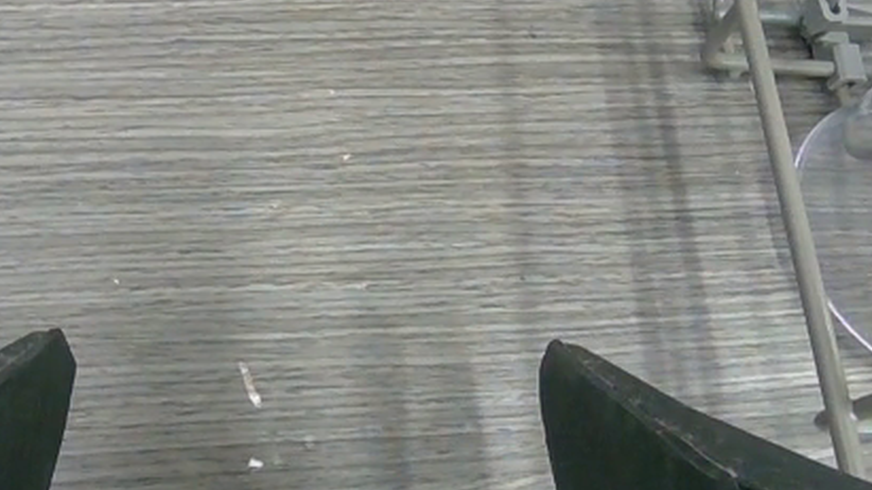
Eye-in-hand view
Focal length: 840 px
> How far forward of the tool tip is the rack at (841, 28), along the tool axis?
The rack at (841, 28): 12 centimetres.
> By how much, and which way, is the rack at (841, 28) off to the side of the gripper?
15 centimetres right, approximately.
